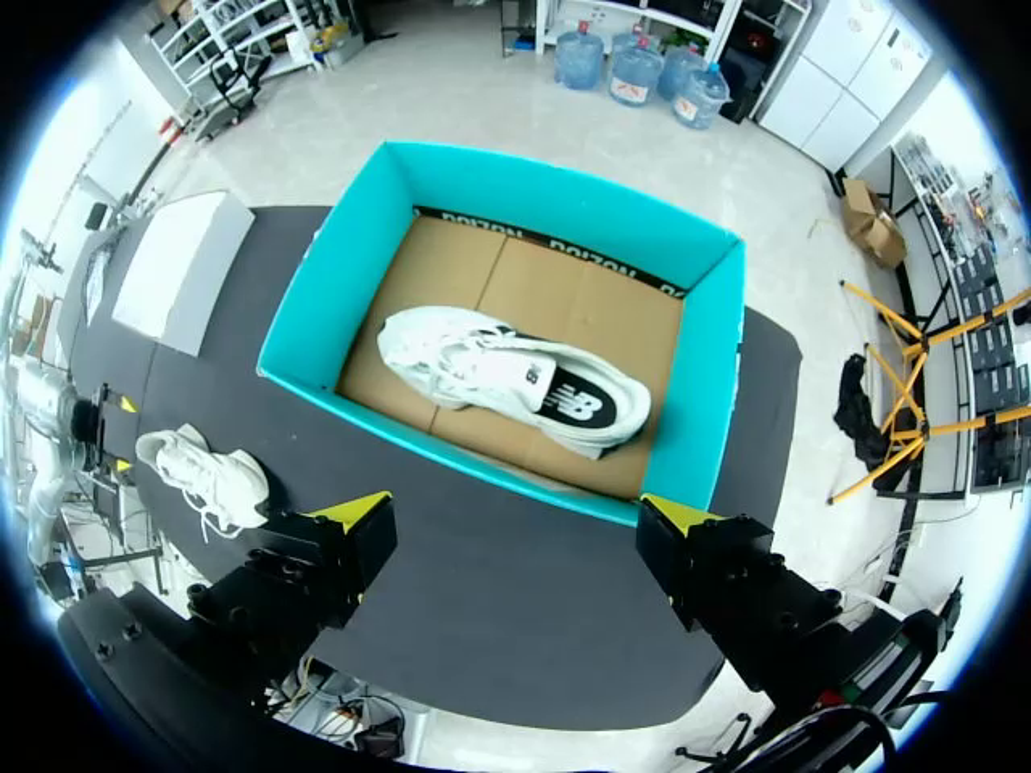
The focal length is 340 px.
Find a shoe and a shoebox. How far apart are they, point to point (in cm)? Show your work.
Shoe: pixel (511, 374), depth ≈ 29.9 cm
Shoebox: pixel (696, 432), depth ≈ 28.2 cm
Gap across the image ≈ 17.8 cm
Depth gap = 29.9 - 28.2 = 1.7 cm
Distance = sqrt(gap across the image^2 + depth gap^2) = sqrt(17.8^2 + 1.7^2) = 17.9 cm
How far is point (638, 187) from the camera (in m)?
1.351
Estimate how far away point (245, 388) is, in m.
0.399
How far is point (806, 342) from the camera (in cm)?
121.7
